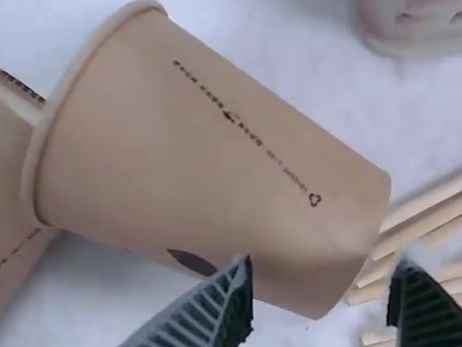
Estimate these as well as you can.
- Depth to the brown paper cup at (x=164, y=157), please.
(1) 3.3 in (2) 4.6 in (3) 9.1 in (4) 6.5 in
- (2)
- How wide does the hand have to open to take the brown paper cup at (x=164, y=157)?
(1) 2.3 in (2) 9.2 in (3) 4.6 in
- (1)
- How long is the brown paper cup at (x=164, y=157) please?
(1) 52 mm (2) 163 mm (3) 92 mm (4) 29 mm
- (3)
